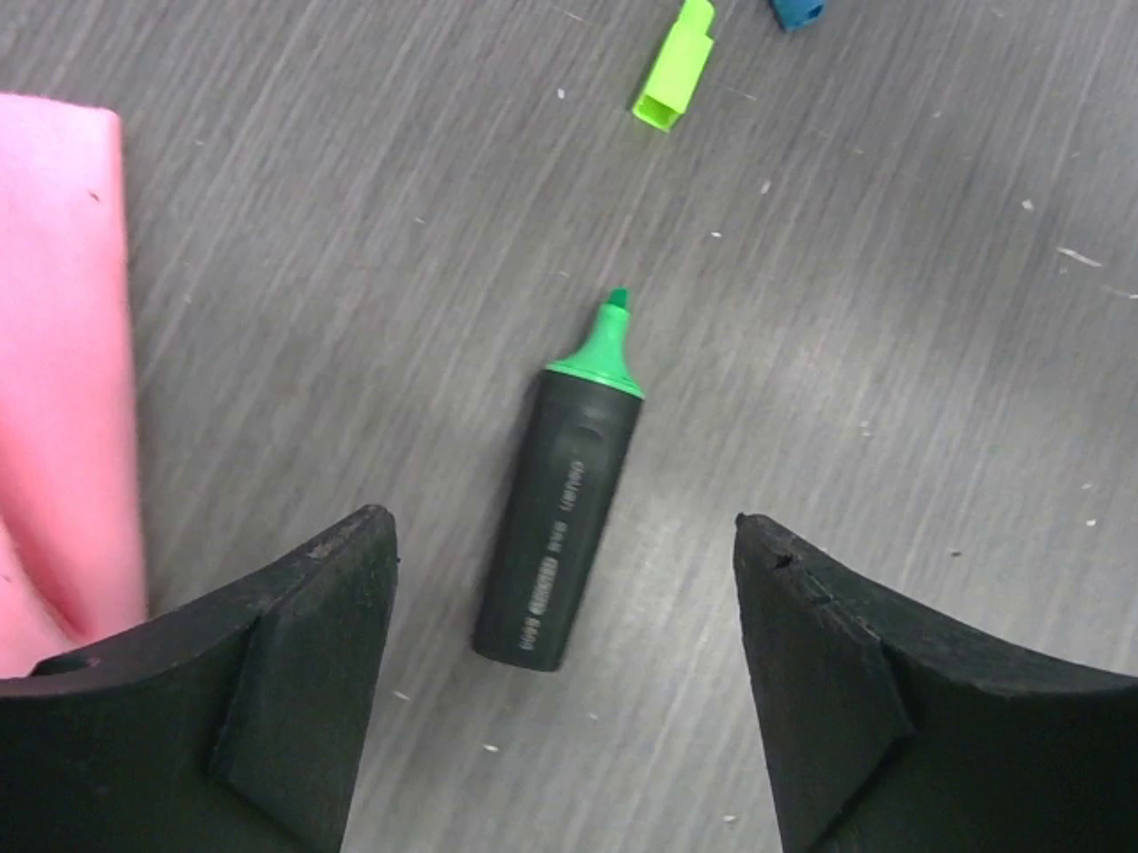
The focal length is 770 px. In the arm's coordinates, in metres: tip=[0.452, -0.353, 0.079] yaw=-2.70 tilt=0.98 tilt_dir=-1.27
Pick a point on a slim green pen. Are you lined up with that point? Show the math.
Slim green pen: pixel (589, 398)
Where the gripper would land if it went straight down: (533, 519)
Error right in the image ≈ 0.014 m
Error up in the image ≈ 0.029 m
Image right, in the arm's axes = (cos(yaw), sin(yaw)) = (cos(-2.70), sin(-2.70)) = (-0.904, -0.427)
Image up, in the arm's axes = (-sin(yaw), cos(yaw)) = (0.427, -0.904)
Move = error right × image right + error up × image up = 0.014 × (-0.904, -0.427) + 0.029 × (0.427, -0.904) = (0.000, -0.032) m
New position = tip + move = (0.452, -0.353) + (0.000, -0.032) = (0.452, -0.385) m
Distance to move = √(0.000² + (-0.032)²) = 0.032 m
Lined up (within 0.02 m)? 0.032 ≥ 0.02, so no
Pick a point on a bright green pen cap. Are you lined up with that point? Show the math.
Bright green pen cap: pixel (667, 89)
Where the gripper would land if it went straight down: (533, 519)
Error right in the image ≈ 0.036 m
Error up in the image ≈ 0.114 m
Image right, in the arm's axes = (cos(yaw), sin(yaw)) = (cos(-2.70), sin(-2.70)) = (-0.904, -0.427)
Image up, in the arm's axes = (-sin(yaw), cos(yaw)) = (0.427, -0.904)
Move = error right × image right + error up × image up = 0.036 × (-0.904, -0.427) + 0.114 × (0.427, -0.904) = (0.016, -0.118) m
New position = tip + move = (0.452, -0.353) + (0.016, -0.118) = (0.468, -0.471) m
Distance to move = √(0.016² + (-0.118)²) = 0.119 m
Lined up (within 0.02 m)? 0.119 ≥ 0.02, so no
